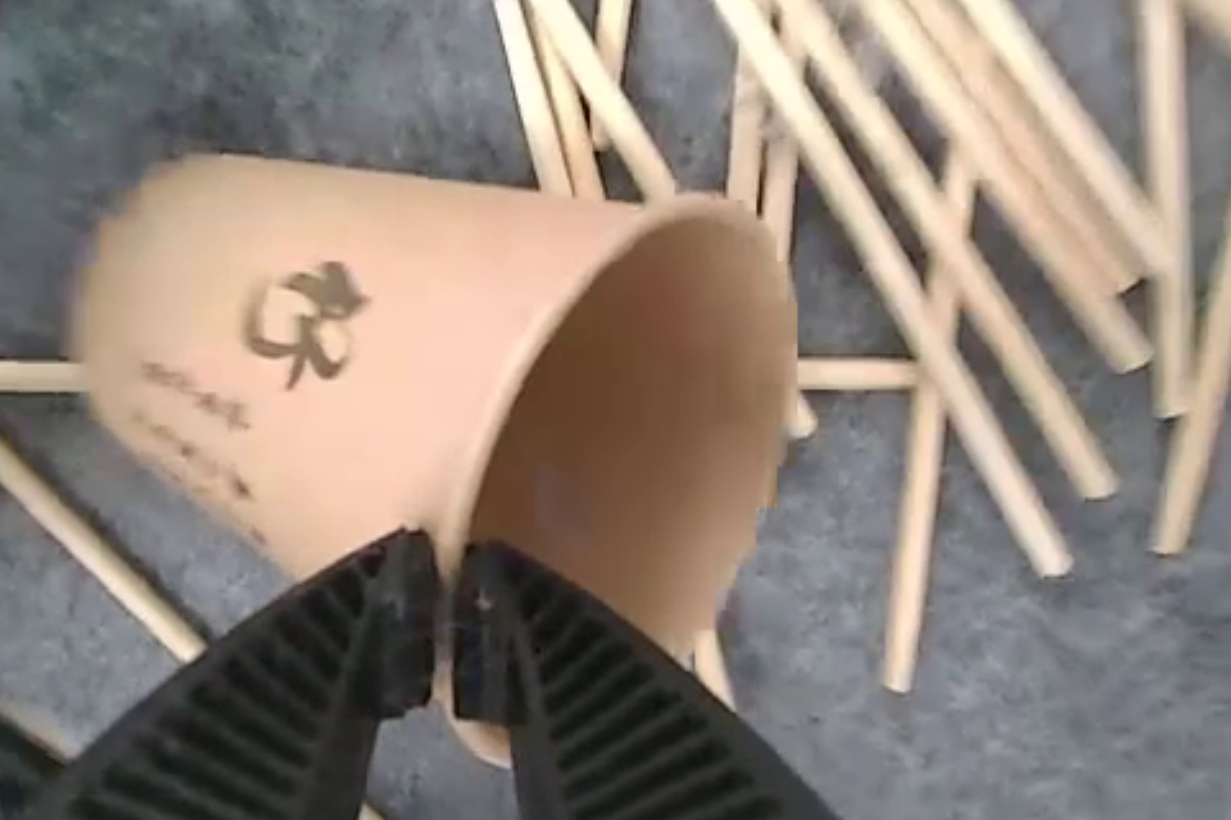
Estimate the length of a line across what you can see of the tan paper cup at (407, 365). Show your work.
Physical span ≈ 13.4 cm
Edge pixels: (77, 297), (780, 443)
Span in pixels = √((780 - 77)² + (443 - 297)²) = 718 px
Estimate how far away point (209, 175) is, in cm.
21.0
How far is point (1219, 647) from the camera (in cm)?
24.0
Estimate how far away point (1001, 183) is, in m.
0.21
